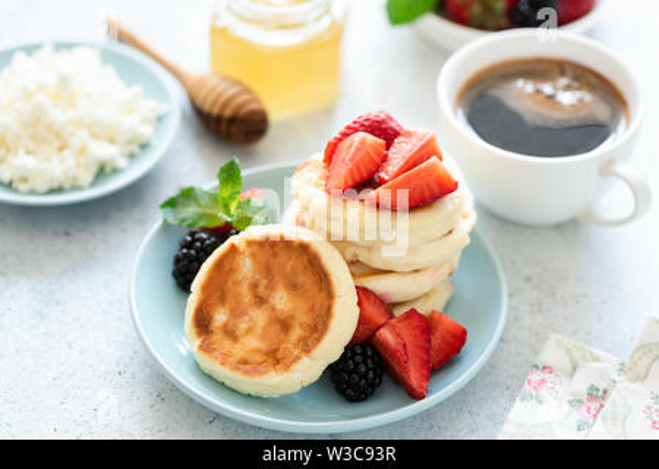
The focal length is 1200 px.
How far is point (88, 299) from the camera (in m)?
0.651
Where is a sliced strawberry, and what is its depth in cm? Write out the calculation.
Pixel: (415, 186)
Endpoints: (368, 202), (451, 176)
Apparent size = √((451 - 368)² + (202 - 176)²) = 87 px
True size ≈ 4.2 cm
Depth = focal length · true size / apparent size = 1200 · 4.2 / 87 = 57.9 cm
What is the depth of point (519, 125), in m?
0.681
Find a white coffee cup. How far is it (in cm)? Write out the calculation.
Pixel: (538, 173)
Endpoints: (459, 50), (621, 223)
Apparent size = √((621 - 459)² + (223 - 50)²) = 237 px
True size ≈ 13.2 cm
Depth = focal length · true size / apparent size = 1200 · 13.2 / 237 = 66.8 cm
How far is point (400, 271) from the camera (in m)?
0.597
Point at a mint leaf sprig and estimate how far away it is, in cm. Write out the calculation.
Pixel: (217, 204)
Endpoints: (160, 208), (265, 201)
Apparent size = √((265 - 160)² + (208 - 201)²) = 105 px
True size ≈ 5.6 cm
Depth = focal length · true size / apparent size = 1200 · 5.6 / 105 = 64.0 cm
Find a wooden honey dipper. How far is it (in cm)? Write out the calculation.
Pixel: (210, 94)
Endpoints: (106, 21), (264, 132)
Apparent size = √((264 - 106)² + (132 - 21)²) = 193 px
True size ≈ 11.8 cm
Depth = focal length · true size / apparent size = 1200 · 11.8 / 193 = 73.4 cm
